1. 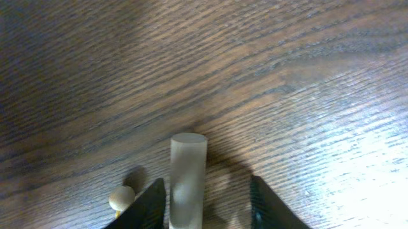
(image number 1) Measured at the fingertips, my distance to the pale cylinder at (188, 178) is 13 millimeters.
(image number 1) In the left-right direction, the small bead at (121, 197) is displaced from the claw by 39 millimeters to the left.
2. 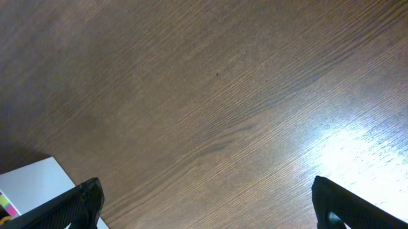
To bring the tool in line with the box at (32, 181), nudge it left.
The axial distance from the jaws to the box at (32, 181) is 143 millimeters.
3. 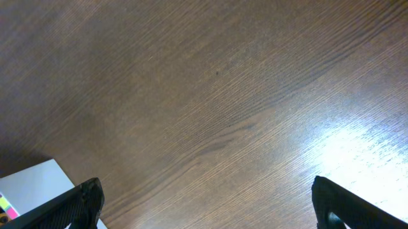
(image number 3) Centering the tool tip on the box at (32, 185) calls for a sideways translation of 231 millimeters to the left.
